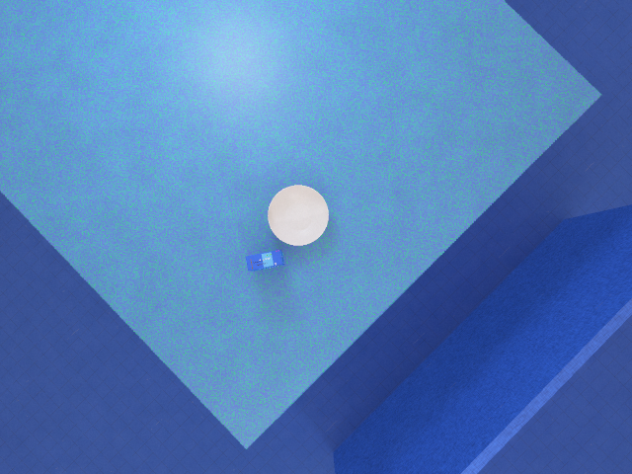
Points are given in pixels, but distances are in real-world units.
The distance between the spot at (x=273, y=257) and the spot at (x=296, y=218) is 120mm.
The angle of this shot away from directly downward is 4 deg.
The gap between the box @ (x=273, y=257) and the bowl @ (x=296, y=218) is 17mm.
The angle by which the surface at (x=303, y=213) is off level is 0 deg.
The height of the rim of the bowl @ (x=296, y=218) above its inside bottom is 31mm.
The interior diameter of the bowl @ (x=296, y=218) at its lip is 115mm.
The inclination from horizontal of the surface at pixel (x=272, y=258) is 0 deg.
